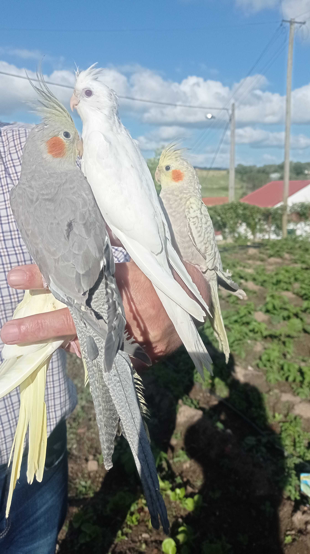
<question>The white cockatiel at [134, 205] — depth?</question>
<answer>30.4 centimetres.</answer>
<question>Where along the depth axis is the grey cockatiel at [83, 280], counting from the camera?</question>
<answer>29.1 centimetres.</answer>
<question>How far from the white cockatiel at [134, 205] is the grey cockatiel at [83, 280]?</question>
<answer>6.5 centimetres.</answer>
